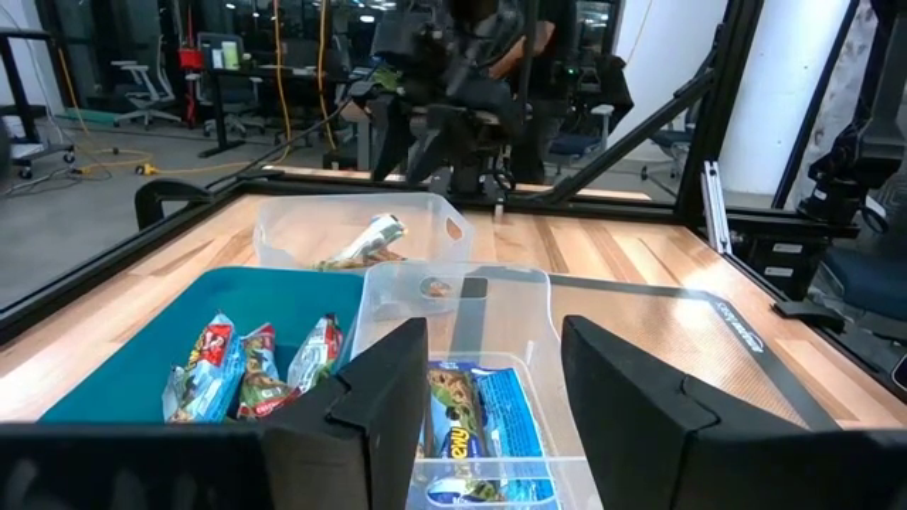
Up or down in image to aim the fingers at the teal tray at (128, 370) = down
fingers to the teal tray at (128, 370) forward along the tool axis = 13.1 centimeters
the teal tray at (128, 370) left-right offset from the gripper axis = left 20.3 centimeters
